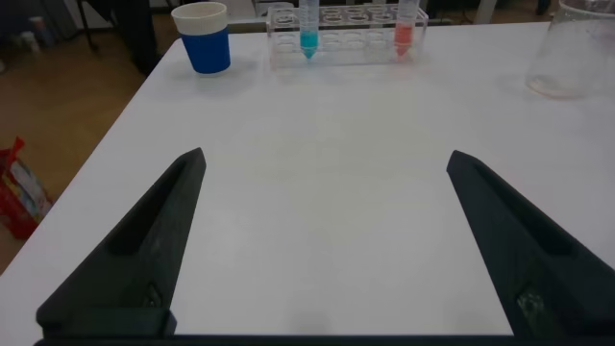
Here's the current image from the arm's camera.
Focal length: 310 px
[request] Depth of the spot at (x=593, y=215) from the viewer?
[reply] 27.4 centimeters, roughly.
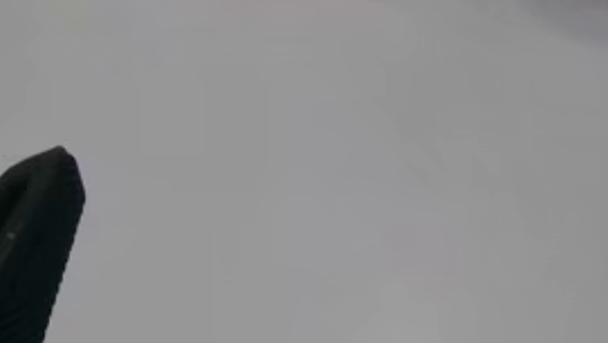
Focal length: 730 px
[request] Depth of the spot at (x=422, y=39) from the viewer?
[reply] 43.2 centimeters, roughly.
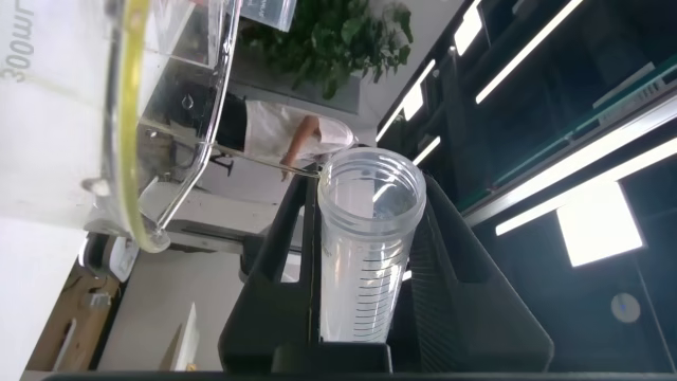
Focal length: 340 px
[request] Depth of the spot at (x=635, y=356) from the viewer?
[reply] 247.6 centimeters, roughly.
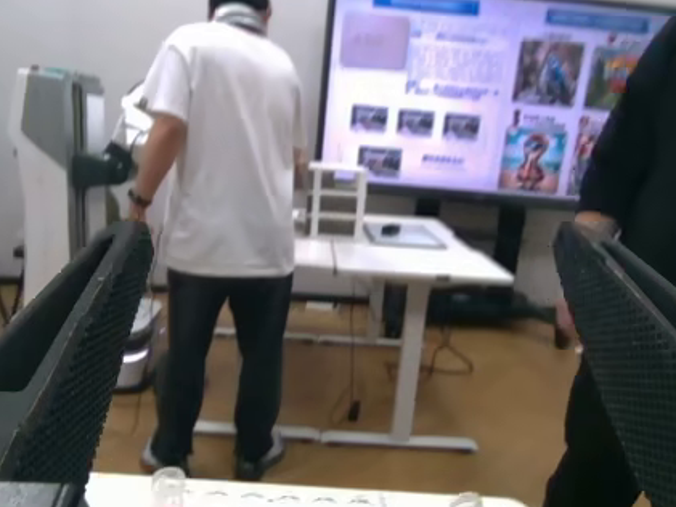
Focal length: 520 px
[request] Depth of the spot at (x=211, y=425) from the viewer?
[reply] 195.2 centimeters, roughly.
